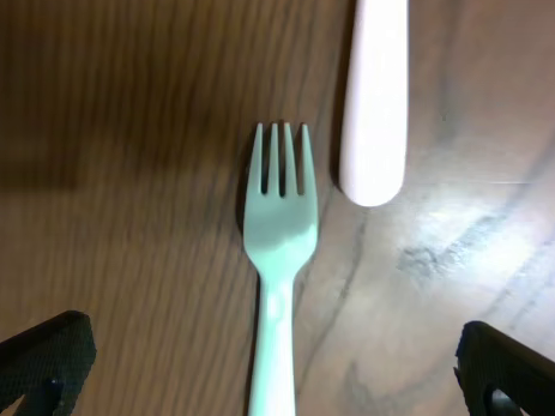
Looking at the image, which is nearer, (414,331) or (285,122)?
(285,122)

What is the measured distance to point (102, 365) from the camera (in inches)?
6.25

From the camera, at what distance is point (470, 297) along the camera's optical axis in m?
0.16

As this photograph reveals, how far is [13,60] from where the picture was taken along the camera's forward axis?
0.12 m

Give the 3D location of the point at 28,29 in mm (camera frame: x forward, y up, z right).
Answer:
(119, 56, -78)

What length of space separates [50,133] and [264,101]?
0.238 feet

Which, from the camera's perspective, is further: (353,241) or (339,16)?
(353,241)

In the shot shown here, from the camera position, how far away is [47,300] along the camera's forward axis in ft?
0.49

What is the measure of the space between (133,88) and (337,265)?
9.6 cm

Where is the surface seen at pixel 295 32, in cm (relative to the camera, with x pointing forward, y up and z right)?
(12.4, 5.6, 0.6)

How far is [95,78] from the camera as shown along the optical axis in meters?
0.12

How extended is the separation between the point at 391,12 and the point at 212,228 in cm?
9.4

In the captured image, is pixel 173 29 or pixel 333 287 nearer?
pixel 173 29

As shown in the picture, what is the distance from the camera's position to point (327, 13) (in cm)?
12.3

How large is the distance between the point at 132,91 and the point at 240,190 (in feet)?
0.16

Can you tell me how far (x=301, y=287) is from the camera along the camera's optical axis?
6.00 inches

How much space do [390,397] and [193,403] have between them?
86 mm

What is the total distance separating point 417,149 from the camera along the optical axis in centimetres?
13.8

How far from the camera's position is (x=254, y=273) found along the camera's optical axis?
0.492 ft

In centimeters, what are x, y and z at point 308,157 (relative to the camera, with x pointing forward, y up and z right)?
(13.3, 1.7, 1.1)

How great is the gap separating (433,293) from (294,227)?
68mm
